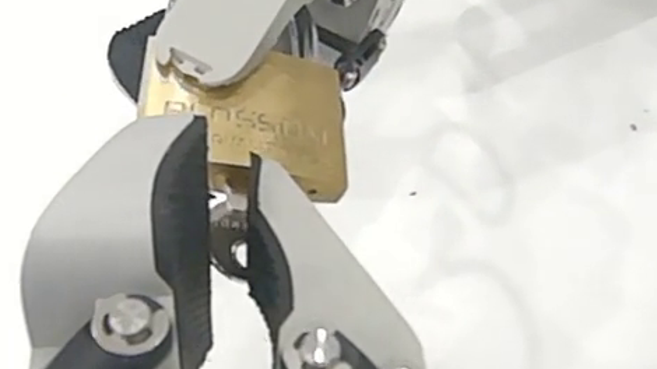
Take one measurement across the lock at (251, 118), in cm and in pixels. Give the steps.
Physical size ≈ 4.4 cm
Edges: (138, 101), (344, 132)
Size in pixels = √((344 − 138)² + (132 − 101)²) = 208 px
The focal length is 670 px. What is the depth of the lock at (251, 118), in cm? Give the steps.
Distance = focal length × physical size / size in pixels = 670 × 4.4 / 208 = 14.2 cm
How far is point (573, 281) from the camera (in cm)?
28.6
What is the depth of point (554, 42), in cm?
38.3
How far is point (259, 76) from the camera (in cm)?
14.3
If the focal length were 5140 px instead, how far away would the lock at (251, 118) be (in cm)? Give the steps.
Distance = focal length × physical size / size in pixels = 5140 × 4.4 / 208 = 108.7 cm
